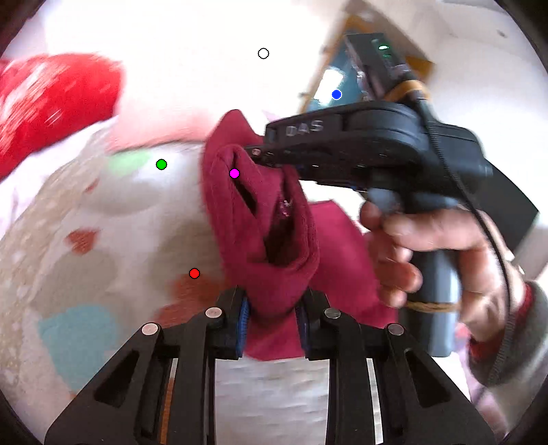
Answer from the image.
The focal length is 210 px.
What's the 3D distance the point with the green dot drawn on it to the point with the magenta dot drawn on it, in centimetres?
30.3 centimetres
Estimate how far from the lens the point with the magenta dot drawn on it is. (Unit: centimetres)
10.9 centimetres
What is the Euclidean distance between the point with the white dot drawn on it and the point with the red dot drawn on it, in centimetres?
202.8 centimetres
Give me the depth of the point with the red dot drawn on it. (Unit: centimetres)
21.7 centimetres
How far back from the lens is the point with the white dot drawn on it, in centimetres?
145.8 centimetres
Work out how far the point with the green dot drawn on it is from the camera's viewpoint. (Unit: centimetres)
33.8 centimetres
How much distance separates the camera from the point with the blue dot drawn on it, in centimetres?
263.1 centimetres
